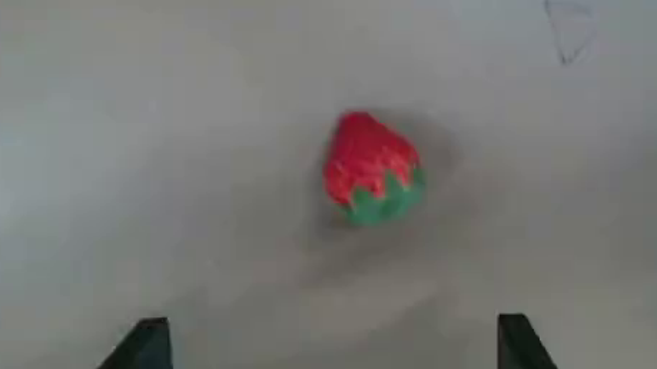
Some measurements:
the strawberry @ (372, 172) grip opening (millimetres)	33
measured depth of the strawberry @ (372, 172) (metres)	0.170
